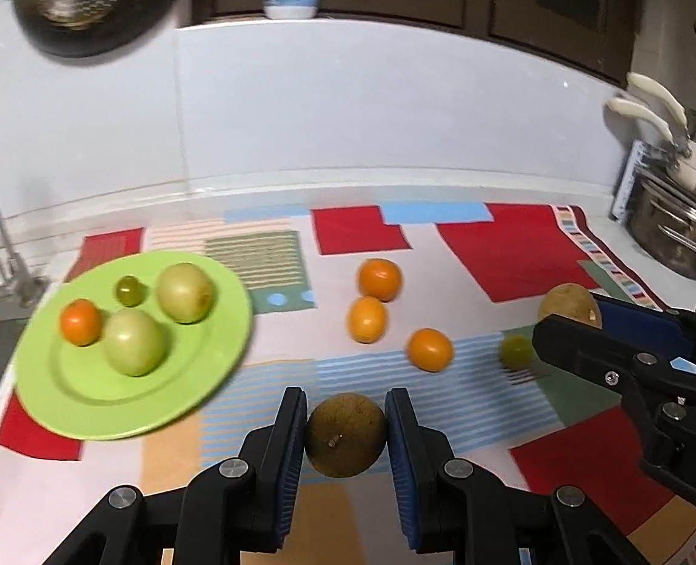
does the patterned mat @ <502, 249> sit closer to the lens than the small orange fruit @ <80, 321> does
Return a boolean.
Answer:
False
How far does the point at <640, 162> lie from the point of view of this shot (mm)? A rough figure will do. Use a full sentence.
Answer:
Seen from the camera, the point at <640, 162> lies at a depth of 487 mm.
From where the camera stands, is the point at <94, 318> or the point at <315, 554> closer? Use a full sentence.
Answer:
In the depth comparison of the point at <94, 318> and the point at <315, 554>, the closer one is the point at <315, 554>.
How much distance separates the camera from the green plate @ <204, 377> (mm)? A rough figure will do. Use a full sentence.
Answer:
The depth at the green plate @ <204, 377> is 233 mm.
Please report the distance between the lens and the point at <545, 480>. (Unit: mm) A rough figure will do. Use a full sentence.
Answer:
The distance from the camera to the point at <545, 480> is 194 mm.
